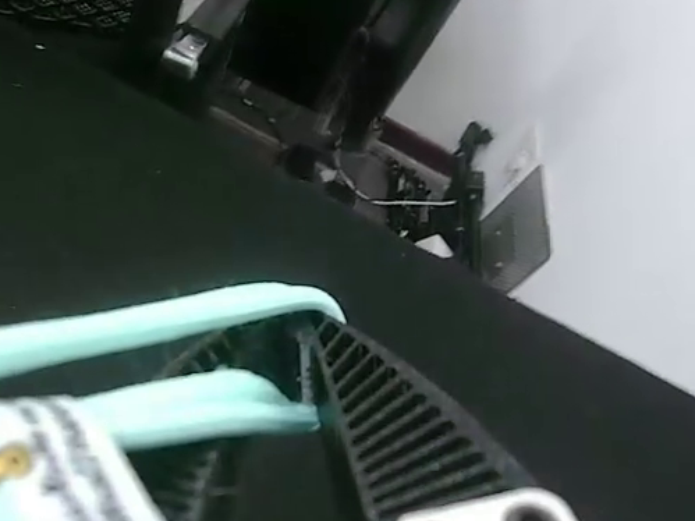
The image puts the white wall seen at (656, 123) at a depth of 100.3 centimetres.
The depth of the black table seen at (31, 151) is 29.6 centimetres.
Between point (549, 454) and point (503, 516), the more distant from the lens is point (549, 454).
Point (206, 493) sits 8.6 centimetres from the camera.
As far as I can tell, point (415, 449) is 9.7 centimetres from the camera.
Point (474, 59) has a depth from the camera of 152.5 centimetres.
